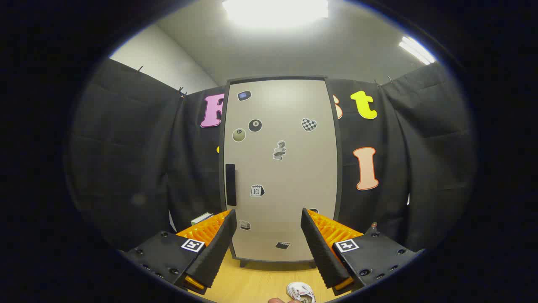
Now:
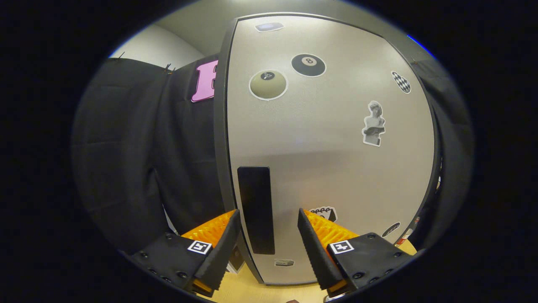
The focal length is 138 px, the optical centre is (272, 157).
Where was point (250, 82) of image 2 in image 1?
[233, 133]
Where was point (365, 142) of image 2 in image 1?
[274, 158]
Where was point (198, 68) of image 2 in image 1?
[206, 99]
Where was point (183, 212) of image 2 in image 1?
[184, 209]
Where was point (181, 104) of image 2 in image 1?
[192, 127]
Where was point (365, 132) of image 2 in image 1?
[274, 154]
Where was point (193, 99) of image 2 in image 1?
[202, 125]
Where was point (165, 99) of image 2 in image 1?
[179, 121]
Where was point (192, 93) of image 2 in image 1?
[201, 120]
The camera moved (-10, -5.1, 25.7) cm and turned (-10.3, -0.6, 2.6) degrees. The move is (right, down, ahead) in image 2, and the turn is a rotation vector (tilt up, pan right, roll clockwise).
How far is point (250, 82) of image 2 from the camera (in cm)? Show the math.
In image 1: (233, 133)
Lens distortion: too large to triangulate
Depth ≈ 14.2 cm
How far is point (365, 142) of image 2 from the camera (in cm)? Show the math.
In image 1: (274, 158)
Lens distortion: too large to triangulate
Depth ≈ 13.5 cm
